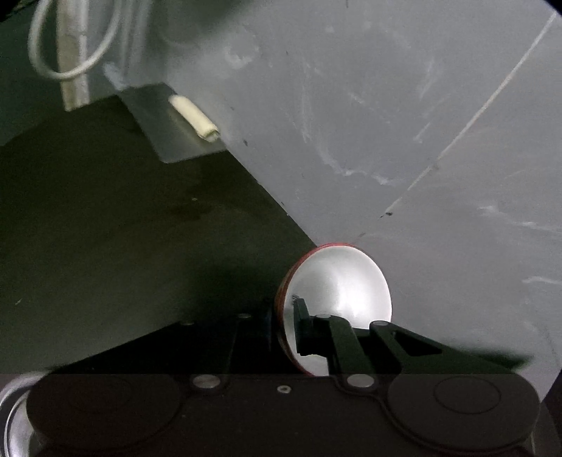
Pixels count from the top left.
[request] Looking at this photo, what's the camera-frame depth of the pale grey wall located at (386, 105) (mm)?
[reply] Its depth is about 151 mm.
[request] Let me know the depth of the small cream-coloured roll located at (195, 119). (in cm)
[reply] Roughly 27.9 cm from the viewpoint.
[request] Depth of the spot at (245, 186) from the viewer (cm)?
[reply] Estimated at 27.8 cm.
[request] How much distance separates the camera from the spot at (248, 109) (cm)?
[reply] 24.1 cm, roughly.
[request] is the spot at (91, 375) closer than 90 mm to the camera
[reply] yes
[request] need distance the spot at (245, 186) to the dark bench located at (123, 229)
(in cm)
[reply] That's roughly 13.5 cm.
